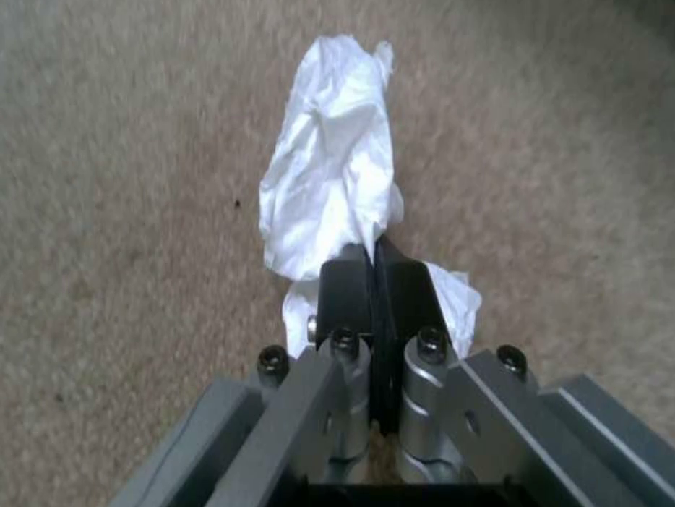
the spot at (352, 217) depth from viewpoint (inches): 5.4
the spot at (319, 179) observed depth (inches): 5.6
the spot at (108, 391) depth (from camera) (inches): 4.8
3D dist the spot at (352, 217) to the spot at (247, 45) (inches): 3.3
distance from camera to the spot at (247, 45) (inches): 6.5
